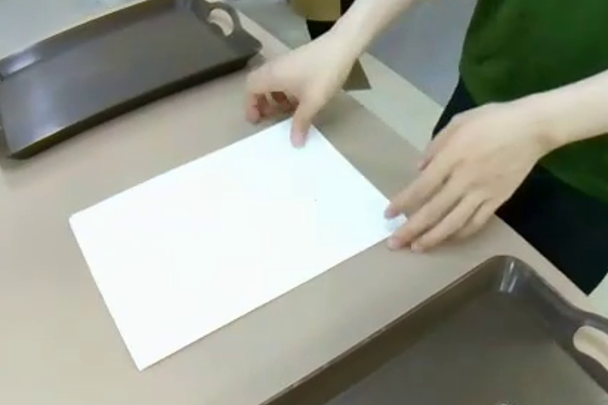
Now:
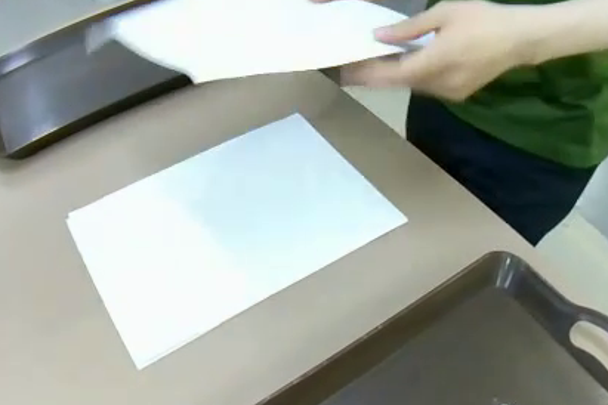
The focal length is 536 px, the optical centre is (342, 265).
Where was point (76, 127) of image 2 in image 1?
[80, 128]
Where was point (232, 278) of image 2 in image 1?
[235, 280]
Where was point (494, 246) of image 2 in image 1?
[499, 251]
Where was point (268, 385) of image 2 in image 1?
[270, 387]
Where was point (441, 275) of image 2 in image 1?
[445, 279]
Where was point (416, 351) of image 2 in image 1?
[419, 354]
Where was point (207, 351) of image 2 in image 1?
[209, 352]
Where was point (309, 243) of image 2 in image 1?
[313, 245]
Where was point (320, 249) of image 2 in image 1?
[323, 251]
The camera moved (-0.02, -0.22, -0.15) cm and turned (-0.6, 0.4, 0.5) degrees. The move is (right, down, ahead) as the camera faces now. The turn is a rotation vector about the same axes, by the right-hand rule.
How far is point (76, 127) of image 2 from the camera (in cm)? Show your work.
In image 1: (80, 128)
Lens distortion: too large to triangulate
Depth ≈ 60.7 cm
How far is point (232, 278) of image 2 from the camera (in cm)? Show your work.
In image 1: (235, 280)
Lens distortion: small
Corrected for the turn = (235, 280) rotated by (0.6, -0.4, -0.5) degrees = (231, 275)
Disparity in y = 275 − 278 = -3 px, too small to triangulate
Depth ≈ 49.0 cm
